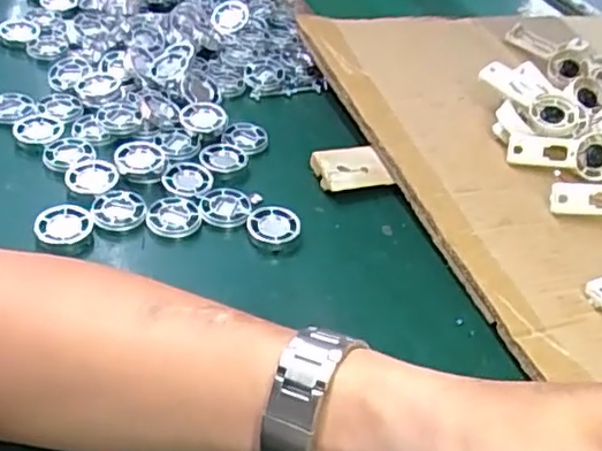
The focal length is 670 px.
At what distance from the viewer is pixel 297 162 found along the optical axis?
1.825 feet

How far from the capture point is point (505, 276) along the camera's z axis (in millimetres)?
466

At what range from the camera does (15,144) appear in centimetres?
53.2

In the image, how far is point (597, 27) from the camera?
2.784 feet

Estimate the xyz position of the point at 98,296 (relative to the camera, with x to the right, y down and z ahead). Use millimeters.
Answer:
(-90, 31, 292)

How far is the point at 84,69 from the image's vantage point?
1.957ft

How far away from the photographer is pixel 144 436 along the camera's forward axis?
28.1 centimetres

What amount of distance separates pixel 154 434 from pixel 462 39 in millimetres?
601

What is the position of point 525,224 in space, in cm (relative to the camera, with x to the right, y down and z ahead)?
(17.4, 0.0, 52.5)

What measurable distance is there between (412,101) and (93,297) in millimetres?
403

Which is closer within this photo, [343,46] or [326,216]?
[326,216]

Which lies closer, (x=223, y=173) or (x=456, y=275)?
(x=456, y=275)

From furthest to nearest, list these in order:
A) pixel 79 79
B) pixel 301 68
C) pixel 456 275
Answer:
pixel 301 68 > pixel 79 79 > pixel 456 275

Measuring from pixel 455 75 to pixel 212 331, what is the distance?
48.0 cm

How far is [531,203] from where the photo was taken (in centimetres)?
54.3

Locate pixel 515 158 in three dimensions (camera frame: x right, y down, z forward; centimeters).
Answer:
(18.1, -5.7, 57.1)

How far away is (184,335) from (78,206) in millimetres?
240

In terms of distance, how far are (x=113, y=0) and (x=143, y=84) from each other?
162 millimetres

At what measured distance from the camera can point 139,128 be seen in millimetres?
549

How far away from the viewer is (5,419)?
29.7cm

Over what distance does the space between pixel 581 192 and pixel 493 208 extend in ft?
0.245

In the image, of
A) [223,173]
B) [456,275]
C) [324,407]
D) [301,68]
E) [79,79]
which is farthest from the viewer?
[301,68]
